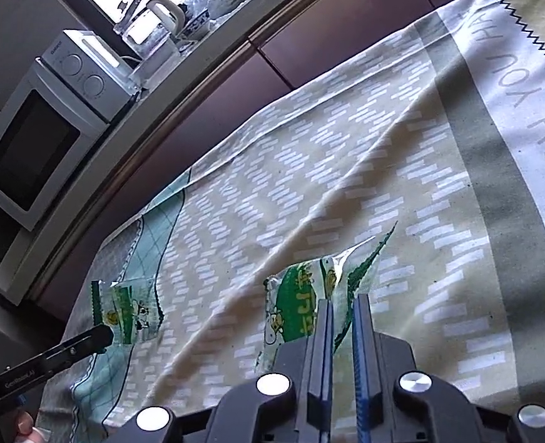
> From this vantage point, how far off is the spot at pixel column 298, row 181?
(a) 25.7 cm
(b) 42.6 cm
a
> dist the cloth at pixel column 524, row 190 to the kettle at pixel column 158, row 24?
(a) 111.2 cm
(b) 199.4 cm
a
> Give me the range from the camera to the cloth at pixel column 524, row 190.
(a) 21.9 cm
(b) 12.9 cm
b
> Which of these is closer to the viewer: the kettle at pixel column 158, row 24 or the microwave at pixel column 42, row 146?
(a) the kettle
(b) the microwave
b
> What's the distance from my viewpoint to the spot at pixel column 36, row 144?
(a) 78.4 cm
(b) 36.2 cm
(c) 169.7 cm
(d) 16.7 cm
a
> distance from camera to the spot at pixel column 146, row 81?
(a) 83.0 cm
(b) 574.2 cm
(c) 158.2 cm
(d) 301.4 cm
a
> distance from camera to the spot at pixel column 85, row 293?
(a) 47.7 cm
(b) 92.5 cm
a
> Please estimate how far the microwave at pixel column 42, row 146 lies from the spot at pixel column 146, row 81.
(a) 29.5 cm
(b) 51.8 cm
a
